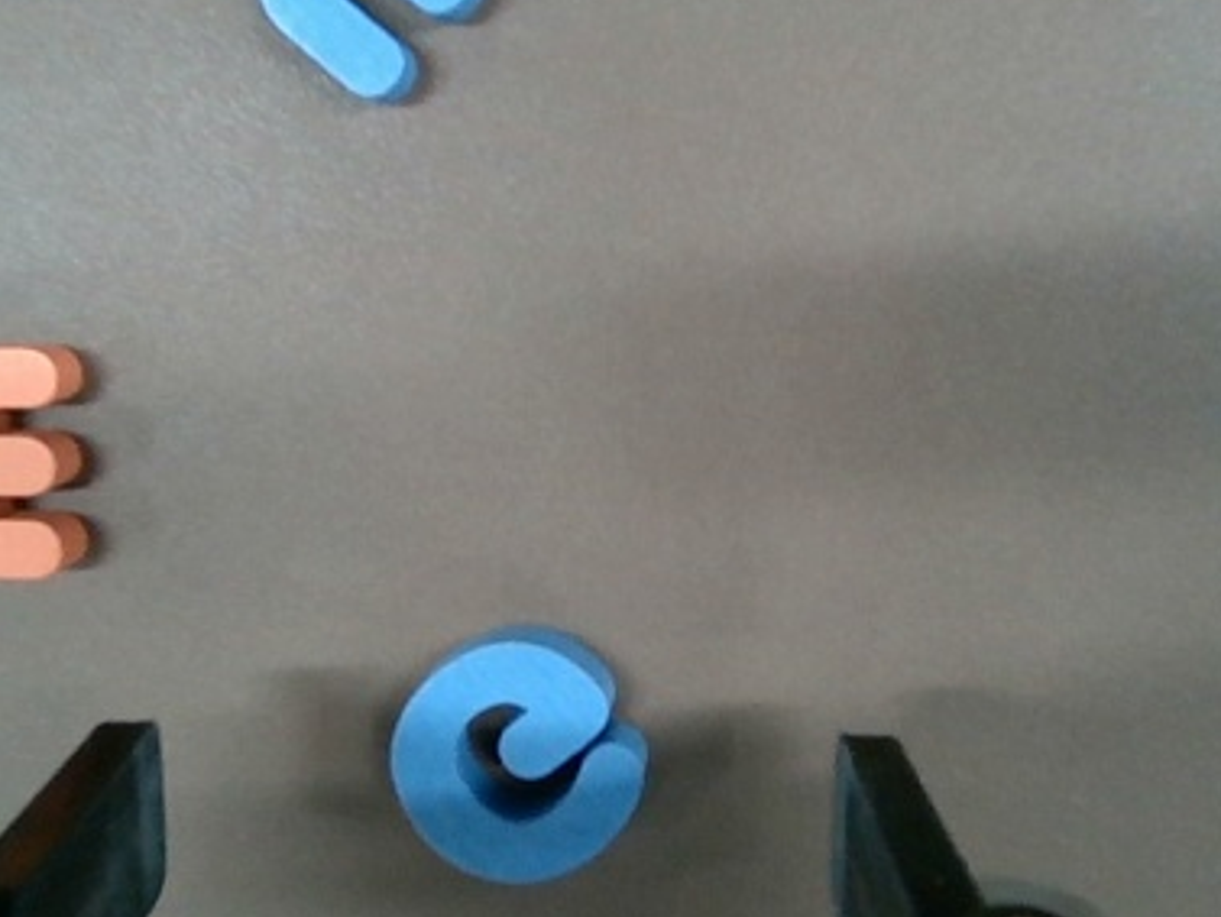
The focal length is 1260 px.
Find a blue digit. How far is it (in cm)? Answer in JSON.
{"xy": [536, 814], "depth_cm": 16.4}
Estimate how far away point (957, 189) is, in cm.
16.0
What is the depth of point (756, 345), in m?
0.164
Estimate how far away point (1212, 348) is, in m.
0.159
